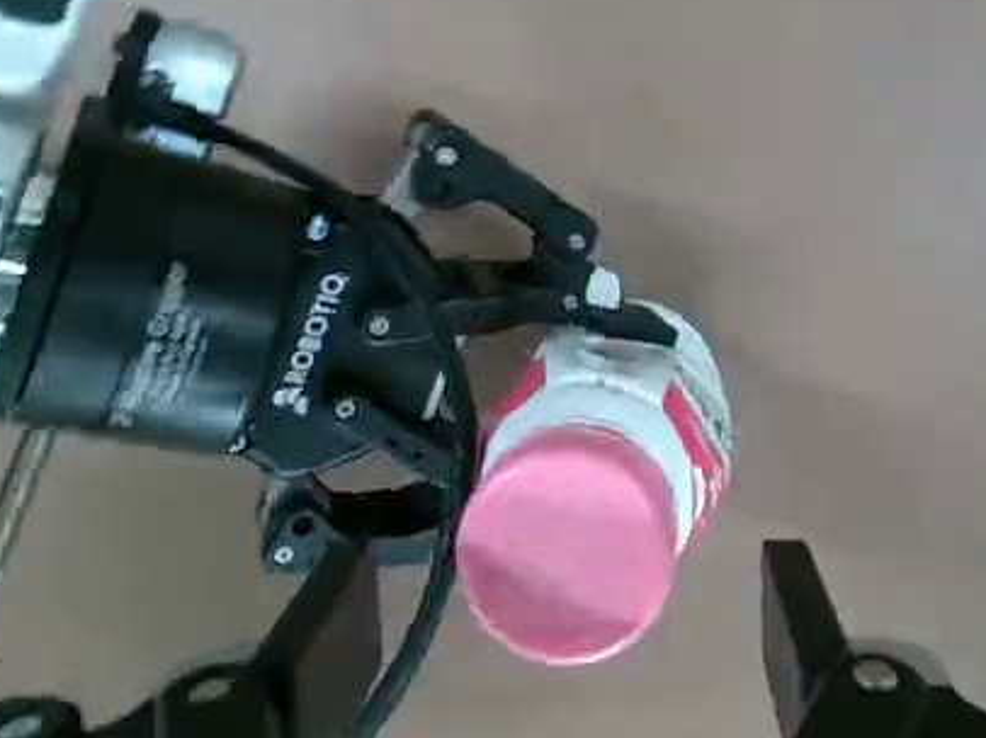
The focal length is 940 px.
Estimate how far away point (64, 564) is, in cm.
38.3
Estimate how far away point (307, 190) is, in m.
0.228
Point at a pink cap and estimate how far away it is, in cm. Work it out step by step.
Location: (567, 540)
Endpoints: (457, 545), (673, 545)
Size in pixels = 673 - 457 = 216 px
Real size ≈ 4.0 cm
Depth = focal length * real size / size in pixels = 940 * 4.0 / 216 = 17.4 cm
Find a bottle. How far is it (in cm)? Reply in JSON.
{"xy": [605, 464], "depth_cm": 17.8}
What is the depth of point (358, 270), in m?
0.224
